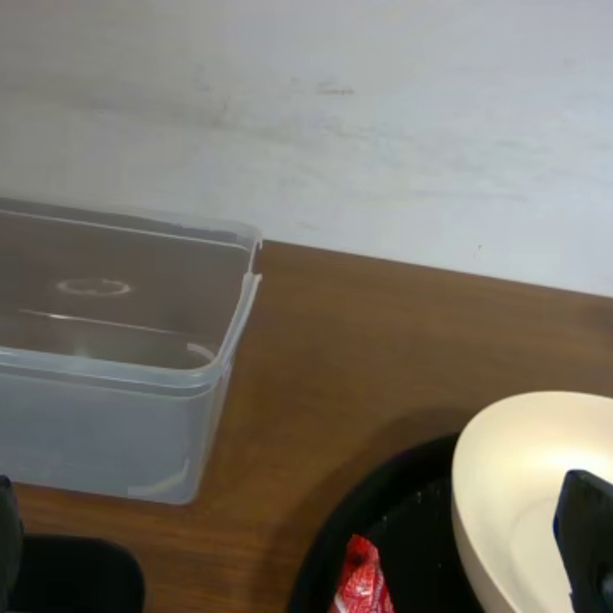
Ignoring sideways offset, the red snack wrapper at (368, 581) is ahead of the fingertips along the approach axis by 3.6 inches.
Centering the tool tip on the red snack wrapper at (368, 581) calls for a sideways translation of 1.3 inches right.
